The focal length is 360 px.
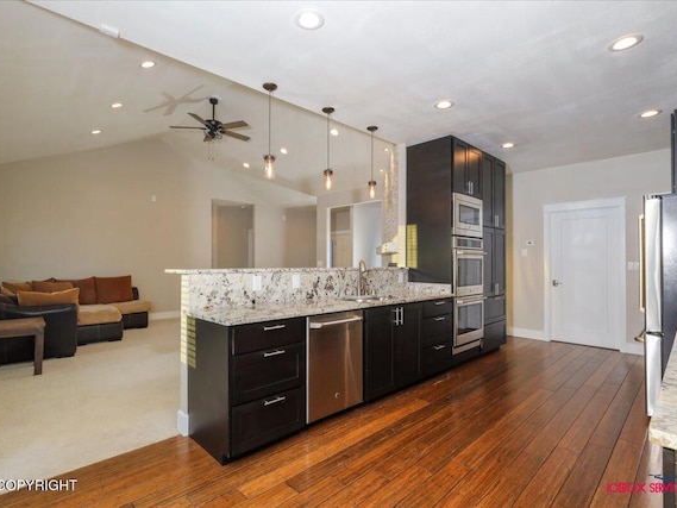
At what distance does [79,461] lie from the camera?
2.14 m

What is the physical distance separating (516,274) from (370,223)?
2.84m

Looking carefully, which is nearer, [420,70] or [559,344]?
[420,70]

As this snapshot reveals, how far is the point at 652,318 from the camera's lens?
2709 millimetres

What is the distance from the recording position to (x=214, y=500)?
1.81 metres

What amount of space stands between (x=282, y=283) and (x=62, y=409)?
2040mm

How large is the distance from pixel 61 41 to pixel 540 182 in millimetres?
5981

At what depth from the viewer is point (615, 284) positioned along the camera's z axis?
16.4 feet

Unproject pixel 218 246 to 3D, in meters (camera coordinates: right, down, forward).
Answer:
(-3.31, -0.20, 9.87)

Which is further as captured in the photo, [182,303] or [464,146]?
[464,146]

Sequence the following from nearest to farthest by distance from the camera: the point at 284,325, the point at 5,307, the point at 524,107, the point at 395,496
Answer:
the point at 395,496 → the point at 284,325 → the point at 524,107 → the point at 5,307

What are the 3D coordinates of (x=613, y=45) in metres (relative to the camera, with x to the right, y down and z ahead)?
(1.74, -1.32, 2.36)

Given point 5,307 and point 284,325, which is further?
point 5,307

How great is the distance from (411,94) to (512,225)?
12.2 ft

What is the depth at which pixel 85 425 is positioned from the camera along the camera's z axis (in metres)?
2.61

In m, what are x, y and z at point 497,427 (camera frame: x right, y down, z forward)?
(1.15, 1.25, 2.66)

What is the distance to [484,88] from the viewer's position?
2.95m

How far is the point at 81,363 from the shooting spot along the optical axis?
4.19 m

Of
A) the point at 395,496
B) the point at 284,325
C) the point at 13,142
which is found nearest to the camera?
the point at 395,496

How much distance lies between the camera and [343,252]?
14.8ft

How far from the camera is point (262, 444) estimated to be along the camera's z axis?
2.27m

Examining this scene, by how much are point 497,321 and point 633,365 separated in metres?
1.45

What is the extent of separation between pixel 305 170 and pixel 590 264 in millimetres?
4891
